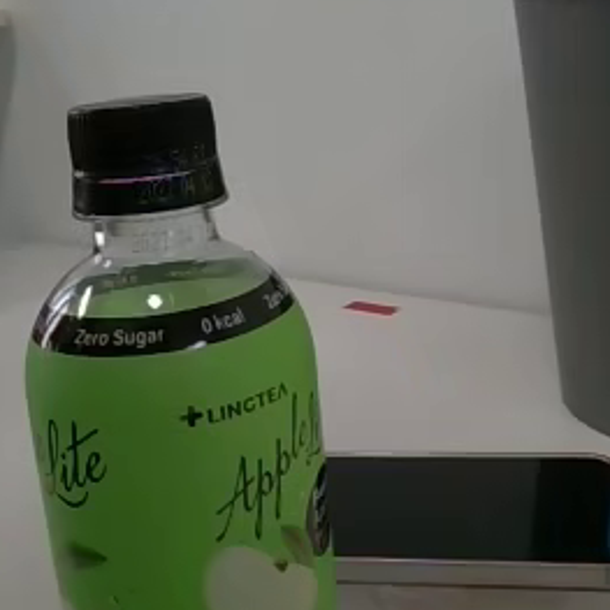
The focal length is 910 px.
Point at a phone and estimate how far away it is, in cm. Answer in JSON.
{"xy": [467, 518], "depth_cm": 33.4}
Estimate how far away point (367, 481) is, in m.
0.37
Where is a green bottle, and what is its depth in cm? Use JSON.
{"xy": [189, 553], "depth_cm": 17.7}
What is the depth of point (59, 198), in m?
1.00
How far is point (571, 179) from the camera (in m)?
0.44
